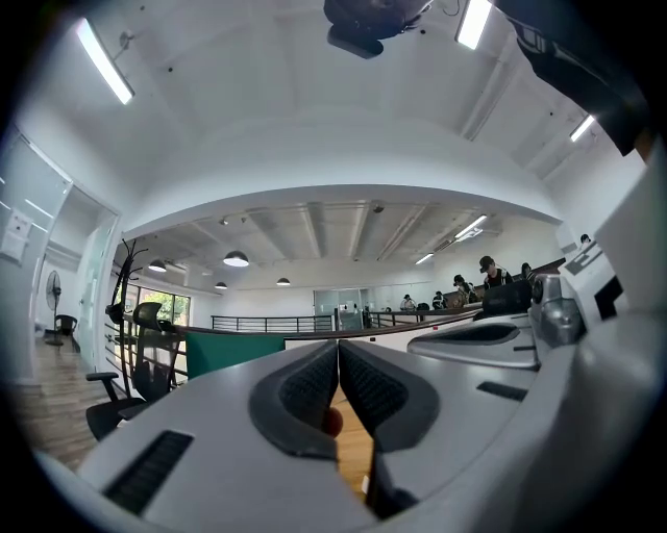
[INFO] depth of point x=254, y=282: 5.84 m
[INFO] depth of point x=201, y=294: 4.80 m
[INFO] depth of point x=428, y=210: 3.40 m
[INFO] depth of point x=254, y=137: 1.52 m
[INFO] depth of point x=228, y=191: 1.25 m
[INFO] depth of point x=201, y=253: 4.28 m
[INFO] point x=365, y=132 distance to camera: 1.48 m
